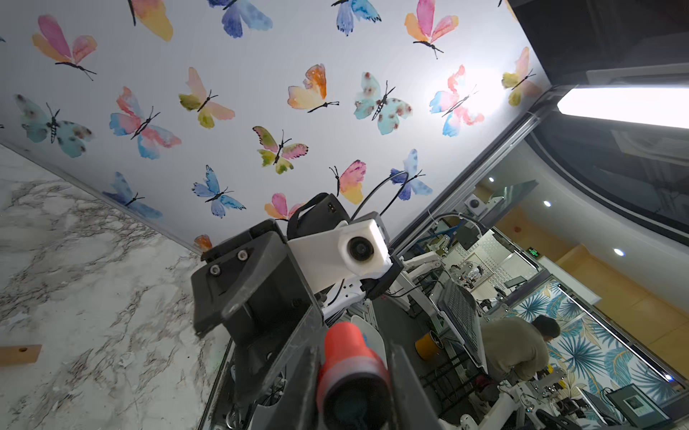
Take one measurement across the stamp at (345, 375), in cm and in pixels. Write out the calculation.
Real size ~ 2.3 cm
Endpoints: (319, 375), (389, 375)
Size in the image = 389 - 319 = 70 px
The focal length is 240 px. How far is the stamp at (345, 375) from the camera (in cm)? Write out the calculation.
Distance from the camera = focal length * real size / size in the image = 240 * 2.3 / 70 = 7.9 cm
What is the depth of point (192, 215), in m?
0.708
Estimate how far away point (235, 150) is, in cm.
63.9
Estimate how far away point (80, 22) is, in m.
0.494
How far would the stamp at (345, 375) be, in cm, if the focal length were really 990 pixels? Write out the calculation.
Distance from the camera = focal length * real size / size in the image = 990 * 2.3 / 70 = 32.5 cm
